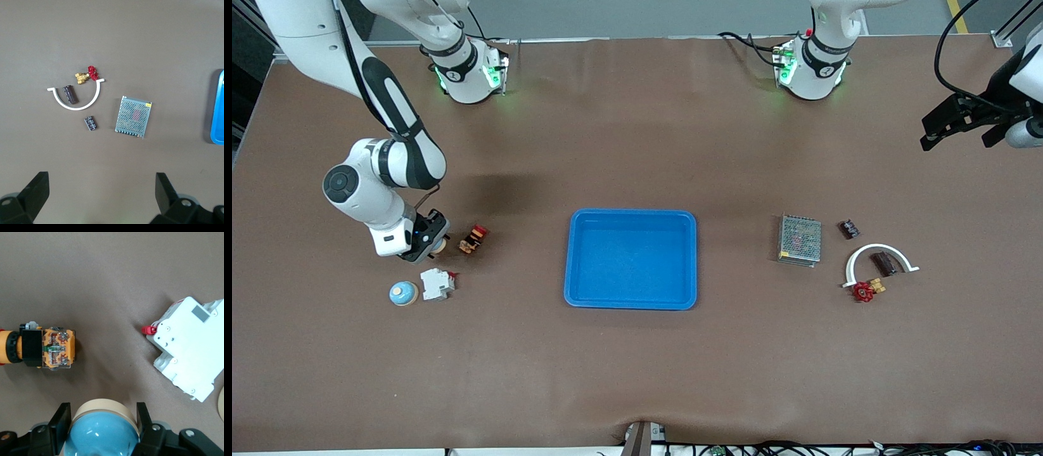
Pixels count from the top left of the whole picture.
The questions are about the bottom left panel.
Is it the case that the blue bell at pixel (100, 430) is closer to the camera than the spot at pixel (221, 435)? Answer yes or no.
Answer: Yes.
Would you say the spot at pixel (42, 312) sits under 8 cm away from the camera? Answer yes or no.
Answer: No.
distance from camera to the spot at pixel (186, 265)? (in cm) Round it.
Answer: ~17 cm.
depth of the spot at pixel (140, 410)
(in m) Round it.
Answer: ~0.14 m.
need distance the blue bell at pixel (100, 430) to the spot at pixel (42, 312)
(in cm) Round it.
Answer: ~12 cm.
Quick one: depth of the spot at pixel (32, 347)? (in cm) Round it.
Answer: ~15 cm.
